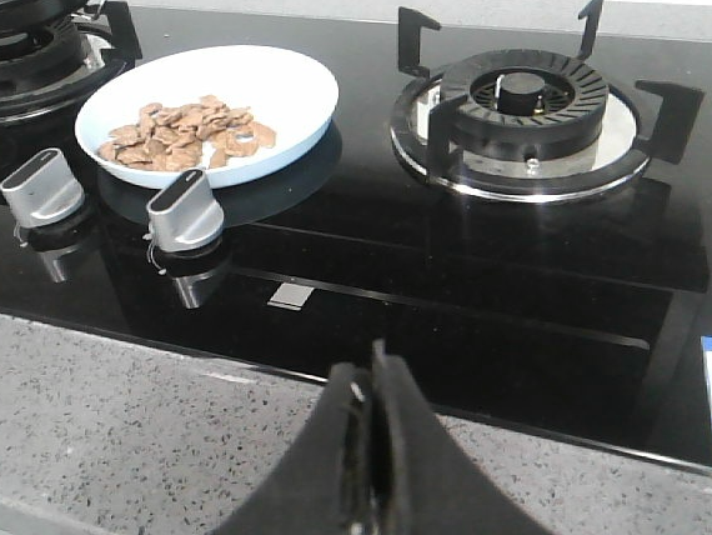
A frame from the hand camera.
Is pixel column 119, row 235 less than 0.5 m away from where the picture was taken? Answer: Yes.
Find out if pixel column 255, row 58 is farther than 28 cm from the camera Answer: Yes.
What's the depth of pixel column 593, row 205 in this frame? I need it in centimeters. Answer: Somewhere near 36.4 cm.
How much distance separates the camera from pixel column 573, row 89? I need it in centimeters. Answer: The camera is 41.0 cm from pixel column 573, row 89.
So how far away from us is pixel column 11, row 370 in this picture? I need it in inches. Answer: Estimated at 12.0 in.
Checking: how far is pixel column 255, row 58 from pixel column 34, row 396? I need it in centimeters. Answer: roughly 32.0 cm
